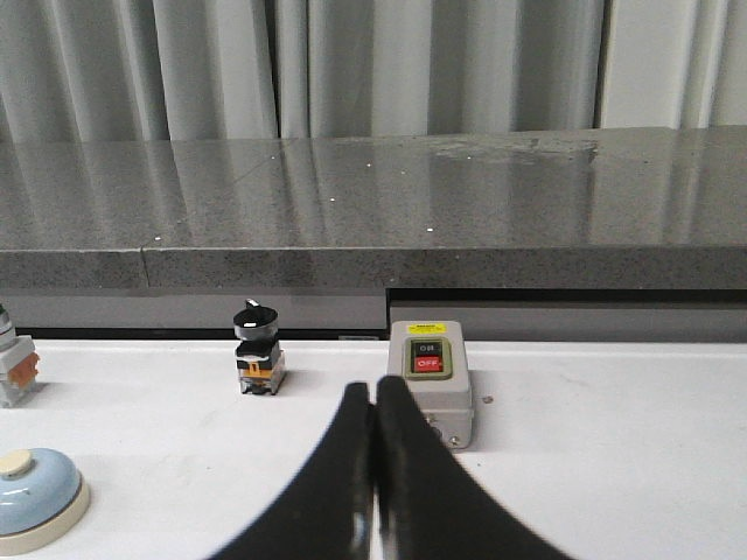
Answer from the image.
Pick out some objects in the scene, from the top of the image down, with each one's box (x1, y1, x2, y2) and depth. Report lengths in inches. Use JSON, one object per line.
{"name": "gray curtain", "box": [0, 0, 603, 142], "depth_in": 43.2}
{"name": "blue round object", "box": [0, 448, 81, 536], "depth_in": 13.1}

